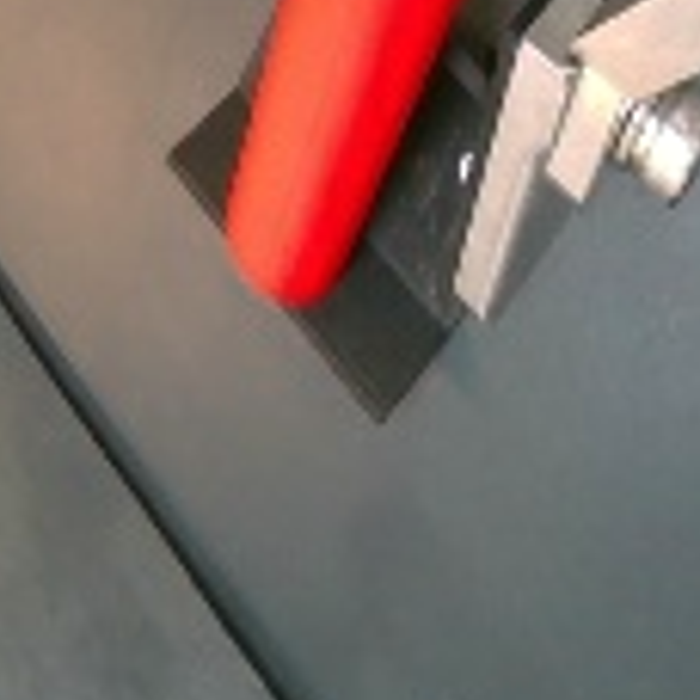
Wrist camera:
| point (x=119, y=635) range from camera (mm) | 437 |
| depth at point (x=260, y=340) (mm) | 428 |
| distance camera to point (x=101, y=623) (mm) | 437 |
| lens-to-point (x=426, y=187) distance (mm) | 382 |
| point (x=15, y=494) camera depth (mm) | 447 |
| camera depth of point (x=549, y=598) (mm) | 396 |
| point (x=389, y=303) range from camera (mm) | 386 |
| 3D distance between point (x=549, y=598) and point (x=15, y=494) (mm) | 241 |
